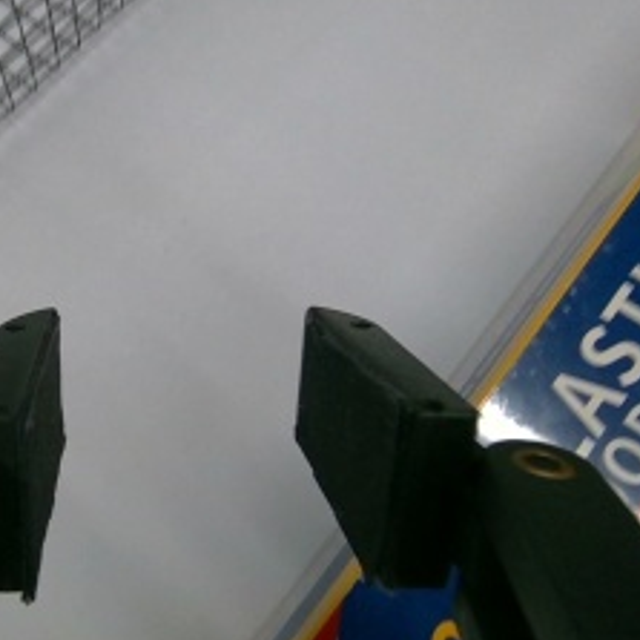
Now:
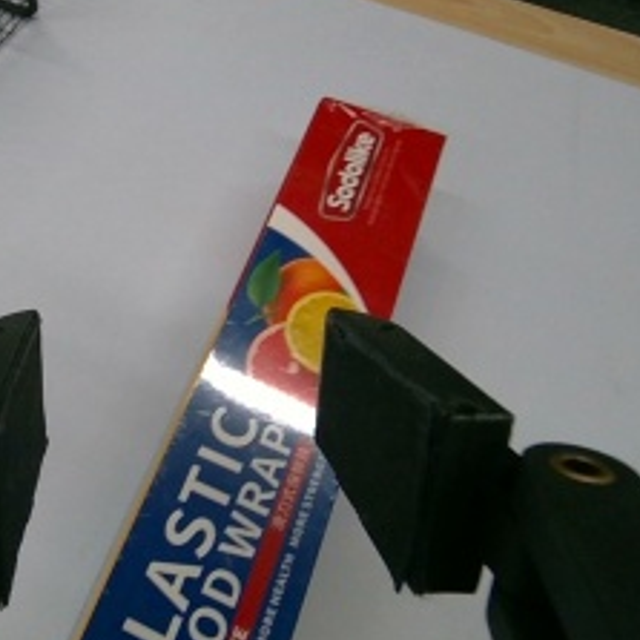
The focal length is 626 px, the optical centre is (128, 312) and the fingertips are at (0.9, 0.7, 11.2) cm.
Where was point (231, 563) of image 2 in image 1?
out of view
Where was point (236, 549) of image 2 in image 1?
out of view
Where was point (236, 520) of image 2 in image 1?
out of view
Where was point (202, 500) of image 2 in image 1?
[632, 325]
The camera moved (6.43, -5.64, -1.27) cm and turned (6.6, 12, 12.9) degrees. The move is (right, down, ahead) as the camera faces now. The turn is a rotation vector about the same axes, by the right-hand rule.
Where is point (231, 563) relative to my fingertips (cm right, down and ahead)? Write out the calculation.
In image 1: out of view, so can't triangulate
Estimated depth ≈ 17.2 cm
Right of the camera = (x − centre x) × depth / focal length = (231 − 128) × 17.2 / 626 = 2.8 cm
Down from the camera = (y − centre y) × depth / focal length = (563 − 312) × 17.2 / 626 = 6.9 cm
Offset = (right, down, depth) − fingertips = (2.8, 6.9, 17.2) − (0.9, 0.7, 11.2) = (1.9, 6.2, 6.0) cm
Between the fingers? no
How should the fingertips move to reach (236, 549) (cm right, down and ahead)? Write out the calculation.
In image 1: out of view, so can't triangulate
Estimated depth ≈ 17.4 cm
Right of the camera = (x − centre x) × depth / focal length = (236 − 128) × 17.4 / 626 = 3.0 cm
Down from the camera = (y − centre y) × depth / focal length = (549 − 312) × 17.4 / 626 = 6.6 cm
Offset = (right, down, depth) − fingertips = (3.0, 6.6, 17.4) − (0.9, 0.7, 11.2) = (2.1, 5.9, 6.2) cm
Between the fingers? no
